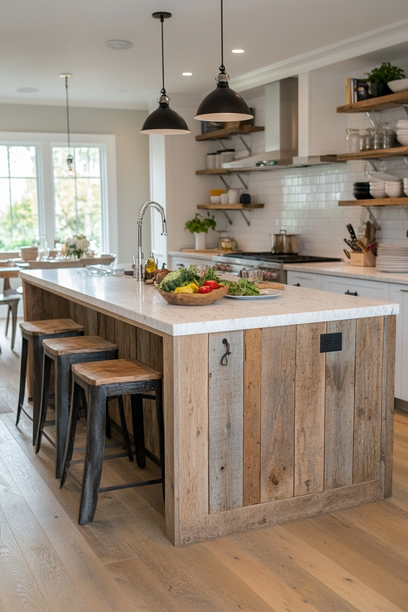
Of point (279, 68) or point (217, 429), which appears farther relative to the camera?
point (279, 68)

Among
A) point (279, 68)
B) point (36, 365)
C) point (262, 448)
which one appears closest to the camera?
point (262, 448)

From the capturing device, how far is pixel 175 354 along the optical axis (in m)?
2.43

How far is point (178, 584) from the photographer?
89.6 inches

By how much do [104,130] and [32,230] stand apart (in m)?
1.59

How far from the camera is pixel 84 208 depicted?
8.48 metres

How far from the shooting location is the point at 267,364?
263 centimetres

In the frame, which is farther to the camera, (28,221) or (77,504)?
(28,221)

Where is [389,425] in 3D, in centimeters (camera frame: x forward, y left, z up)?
(292, -84, -54)

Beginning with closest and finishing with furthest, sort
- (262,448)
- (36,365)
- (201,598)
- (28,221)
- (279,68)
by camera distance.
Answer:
(201,598) → (262,448) → (36,365) → (279,68) → (28,221)

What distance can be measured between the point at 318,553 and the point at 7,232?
6.63 metres

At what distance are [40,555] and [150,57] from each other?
14.2ft

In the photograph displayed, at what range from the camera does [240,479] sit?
8.66 ft

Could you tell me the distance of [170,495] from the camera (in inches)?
99.8

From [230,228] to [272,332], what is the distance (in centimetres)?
516

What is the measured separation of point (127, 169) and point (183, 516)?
6.59 metres

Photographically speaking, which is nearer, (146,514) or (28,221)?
(146,514)

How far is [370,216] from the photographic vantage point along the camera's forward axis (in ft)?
17.8

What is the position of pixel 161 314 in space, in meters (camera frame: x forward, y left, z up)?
(2.62, 0.17, -0.04)

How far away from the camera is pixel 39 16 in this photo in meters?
4.35

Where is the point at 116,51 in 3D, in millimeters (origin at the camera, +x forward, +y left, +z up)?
(5309, 718, 2098)

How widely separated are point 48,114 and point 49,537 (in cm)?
648

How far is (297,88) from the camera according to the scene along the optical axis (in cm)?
596
